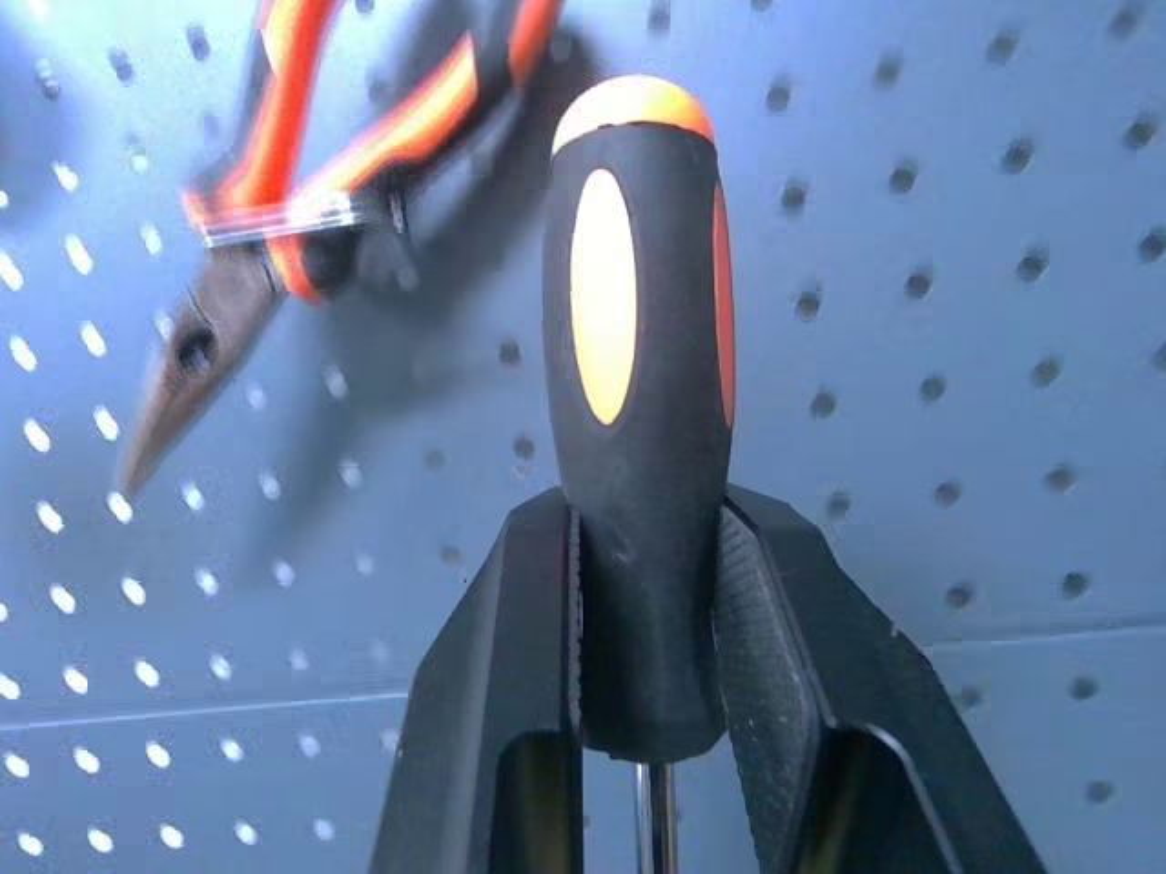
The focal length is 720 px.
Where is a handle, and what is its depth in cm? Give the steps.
Position in the image: (638, 277)
Edges: (638, 77), (638, 760)
Span in the image = 760 - 77 = 683 px
Physical span ~ 8.0 cm
Distance from the camera = focal length * physical span / span in the image = 720 * 8.0 / 683 = 8.4 cm
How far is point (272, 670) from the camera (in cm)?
19.1
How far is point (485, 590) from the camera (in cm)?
7.1
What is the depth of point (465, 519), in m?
0.179
